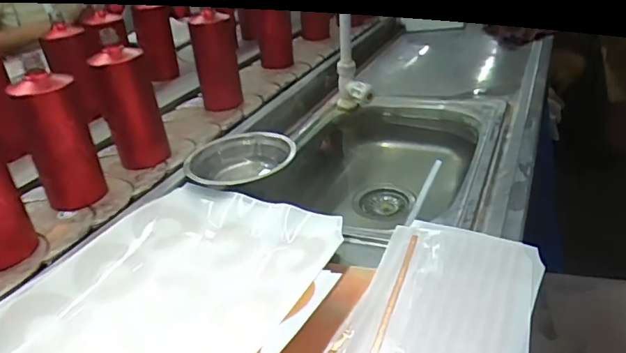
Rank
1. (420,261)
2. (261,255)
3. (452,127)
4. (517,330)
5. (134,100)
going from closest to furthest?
(517,330)
(420,261)
(261,255)
(134,100)
(452,127)

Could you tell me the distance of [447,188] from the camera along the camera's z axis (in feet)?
2.56

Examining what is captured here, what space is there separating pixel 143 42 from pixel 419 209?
2.812 ft

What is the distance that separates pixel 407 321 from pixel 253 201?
0.940 ft

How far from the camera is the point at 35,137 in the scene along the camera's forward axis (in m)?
0.68

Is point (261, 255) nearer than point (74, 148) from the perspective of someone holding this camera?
Yes

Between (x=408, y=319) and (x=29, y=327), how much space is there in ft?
1.27

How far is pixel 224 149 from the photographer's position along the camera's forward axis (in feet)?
2.80

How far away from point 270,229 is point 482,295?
0.27m

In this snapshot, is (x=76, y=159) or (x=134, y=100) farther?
(x=134, y=100)

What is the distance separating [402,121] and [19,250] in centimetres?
69.5

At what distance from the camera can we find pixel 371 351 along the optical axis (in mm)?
451

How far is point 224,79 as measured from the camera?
1021mm

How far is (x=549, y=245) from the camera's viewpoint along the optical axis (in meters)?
1.26

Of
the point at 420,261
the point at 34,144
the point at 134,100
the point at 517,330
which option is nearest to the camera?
the point at 517,330

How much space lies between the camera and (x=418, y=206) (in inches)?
30.31

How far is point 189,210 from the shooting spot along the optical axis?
687 mm

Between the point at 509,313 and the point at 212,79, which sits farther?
the point at 212,79

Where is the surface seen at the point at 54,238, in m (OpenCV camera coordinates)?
(-0.347, 0.083, 0.660)

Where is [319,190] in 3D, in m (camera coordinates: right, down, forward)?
(0.014, 0.028, 1.014)

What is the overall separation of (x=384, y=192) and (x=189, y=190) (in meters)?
0.32

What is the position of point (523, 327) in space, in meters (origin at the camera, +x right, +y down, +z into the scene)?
(0.189, 0.136, 0.442)

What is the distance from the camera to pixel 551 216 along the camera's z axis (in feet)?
4.00
